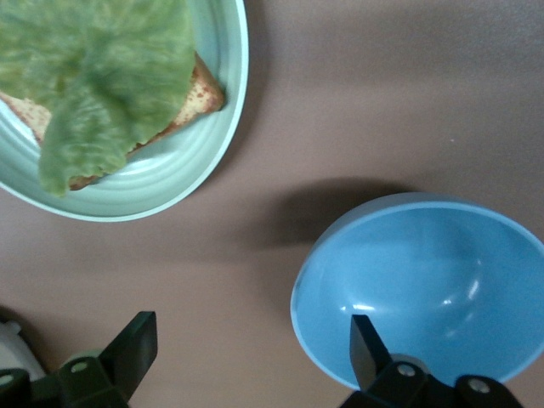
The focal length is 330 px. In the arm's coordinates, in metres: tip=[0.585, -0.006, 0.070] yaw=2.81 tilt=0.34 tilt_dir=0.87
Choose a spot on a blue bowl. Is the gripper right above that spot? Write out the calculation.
Blue bowl: at (444, 274)
Spot straight below the gripper: (273, 253)
Error right in the picture ≈ 0.115 m
Error up in the picture ≈ -0.005 m
Picture right, in the arm's axes = (cos(yaw), sin(yaw)) = (cos(2.81), sin(2.81)) = (-0.946, 0.326)
Picture up, in the arm's axes = (-sin(yaw), cos(yaw)) = (-0.326, -0.946)
Move = error right × picture right + error up × picture up = 0.115 × (-0.946, 0.326) + (-0.005) × (-0.326, -0.946) = (-0.107, 0.042) m
Goal = tip + move = (0.585, -0.006) + (-0.107, 0.042) = (0.478, 0.036) m
Length of the move = √((-0.107)² + 0.042²) = 0.115 m
Lined up (within 0.02 m)? 0.115 ≥ 0.02, so no
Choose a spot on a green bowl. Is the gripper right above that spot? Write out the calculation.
Green bowl: at (161, 174)
Spot straight below the gripper: (273, 253)
Error right in the picture ≈ -0.069 m
Error up in the picture ≈ 0.060 m
Picture right, in the arm's axes = (cos(yaw), sin(yaw)) = (cos(2.81), sin(2.81)) = (-0.946, 0.326)
Picture up, in the arm's axes = (-sin(yaw), cos(yaw)) = (-0.326, -0.946)
Move = error right × picture right + error up × picture up = -0.069 × (-0.946, 0.326) + 0.060 × (-0.326, -0.946) = (0.046, -0.079) m
Goal = tip + move = (0.585, -0.006) + (0.046, -0.079) = (0.631, -0.085) m
Length of the move = √(0.046² + (-0.079)²) = 0.091 m
Lined up (within 0.02 m)? 0.091 ≥ 0.02, so no
